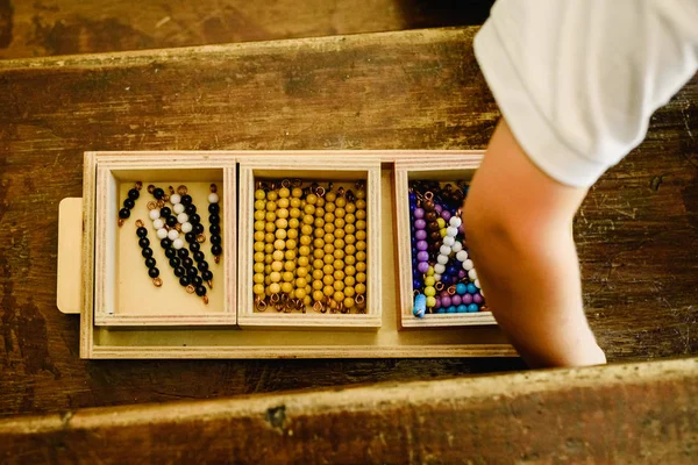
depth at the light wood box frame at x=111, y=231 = 0.514 m.
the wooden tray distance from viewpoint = 0.488 m.
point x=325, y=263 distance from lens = 0.532 m.
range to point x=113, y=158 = 0.511 m.
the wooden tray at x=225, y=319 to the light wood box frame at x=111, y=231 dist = 0.090 m.
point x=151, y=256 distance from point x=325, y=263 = 0.106 m.
